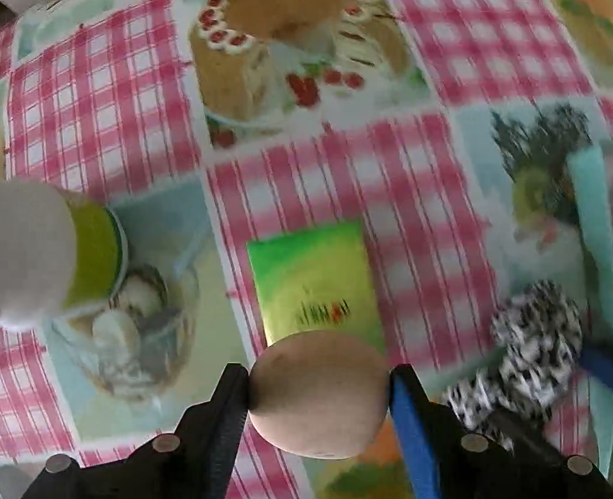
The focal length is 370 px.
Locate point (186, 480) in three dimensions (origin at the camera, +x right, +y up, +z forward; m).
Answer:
(-0.026, -0.048, 0.065)

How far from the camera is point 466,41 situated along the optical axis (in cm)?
15.9

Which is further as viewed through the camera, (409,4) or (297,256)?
(409,4)

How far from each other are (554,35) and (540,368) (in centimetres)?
19.4

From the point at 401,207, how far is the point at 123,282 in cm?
12.5

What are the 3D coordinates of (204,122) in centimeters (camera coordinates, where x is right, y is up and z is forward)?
(-4.5, 5.7, 15.4)

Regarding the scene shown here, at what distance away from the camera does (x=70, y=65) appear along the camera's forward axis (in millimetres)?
154

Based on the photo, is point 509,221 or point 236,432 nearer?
point 236,432

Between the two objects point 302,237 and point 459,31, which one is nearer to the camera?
point 302,237

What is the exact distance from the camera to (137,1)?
0.515 feet

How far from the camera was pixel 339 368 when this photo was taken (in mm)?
106

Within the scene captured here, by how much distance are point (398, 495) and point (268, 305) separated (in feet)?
0.352

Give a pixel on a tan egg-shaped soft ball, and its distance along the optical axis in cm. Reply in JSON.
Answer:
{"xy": [317, 408], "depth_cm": 10.6}

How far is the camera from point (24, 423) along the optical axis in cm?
14.0

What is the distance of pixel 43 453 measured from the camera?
0.456 ft

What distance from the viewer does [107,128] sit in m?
0.153

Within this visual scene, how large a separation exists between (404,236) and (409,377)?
6.4cm

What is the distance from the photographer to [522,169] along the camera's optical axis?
0.504 ft
